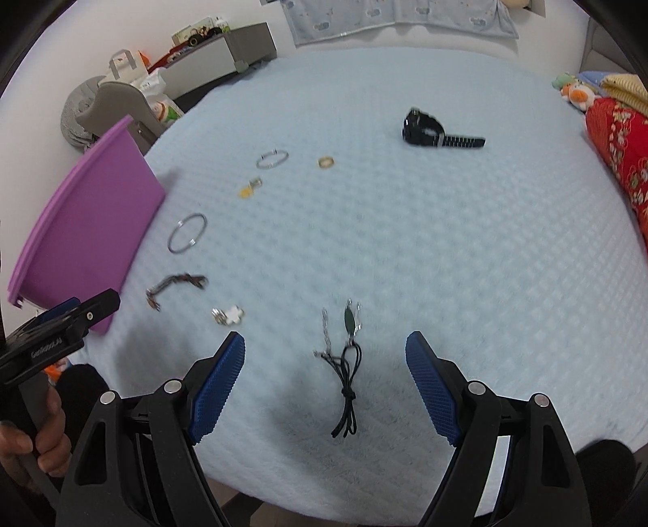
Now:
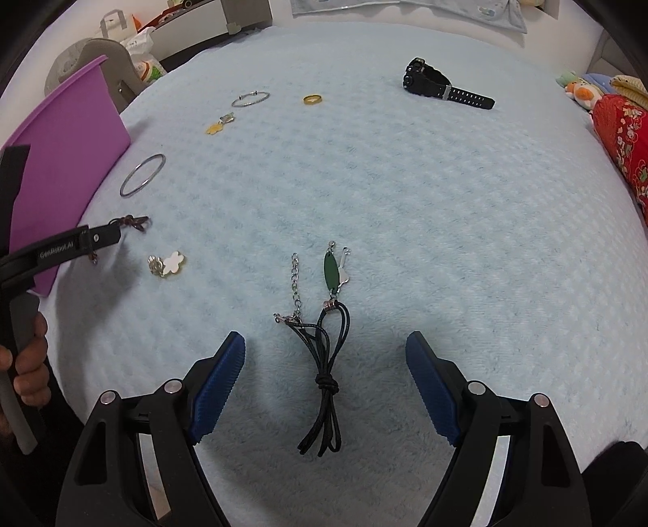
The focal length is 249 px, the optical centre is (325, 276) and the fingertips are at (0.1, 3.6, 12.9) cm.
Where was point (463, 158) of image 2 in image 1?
[451, 213]
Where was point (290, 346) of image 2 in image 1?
[325, 371]
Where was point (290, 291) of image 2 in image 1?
[322, 335]
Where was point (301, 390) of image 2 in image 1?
[333, 399]
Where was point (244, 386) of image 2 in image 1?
[294, 397]
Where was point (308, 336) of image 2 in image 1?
[335, 364]
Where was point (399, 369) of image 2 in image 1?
[407, 387]
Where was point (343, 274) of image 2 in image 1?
[357, 322]
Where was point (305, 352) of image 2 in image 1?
[334, 374]
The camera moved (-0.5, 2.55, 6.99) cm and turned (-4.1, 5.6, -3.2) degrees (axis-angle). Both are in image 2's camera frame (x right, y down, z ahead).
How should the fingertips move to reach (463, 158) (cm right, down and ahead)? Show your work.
In image 1: (451, 213)
Lens distortion: too large to triangulate
Depth by eye ~ 18.0 cm
Right of the camera ~ 12.3 cm
Down from the camera ~ -10.5 cm
Offset = (right, down, depth) - fingertips = (12.3, -10.5, 18.0) - (0.1, 3.6, 12.9) = (12.2, -14.1, 5.1) cm
Between the fingers? no
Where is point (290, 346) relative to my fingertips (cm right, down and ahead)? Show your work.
In image 1: (325, 371)
Lens distortion: small
Without the rotation = (325, 371) rotated by (4.1, -5.6, 3.2) degrees = (296, 351)
Shift in x = 296 - 290 = 6 px, too small to triangulate
Depth by eye ~ 12.5 cm
Right of the camera ~ -1.8 cm
Down from the camera ~ 3.7 cm
Offset = (right, down, depth) - fingertips = (-1.8, 3.7, 12.5) - (0.1, 3.6, 12.9) = (-1.9, 0.1, -0.4) cm
Between the fingers? yes
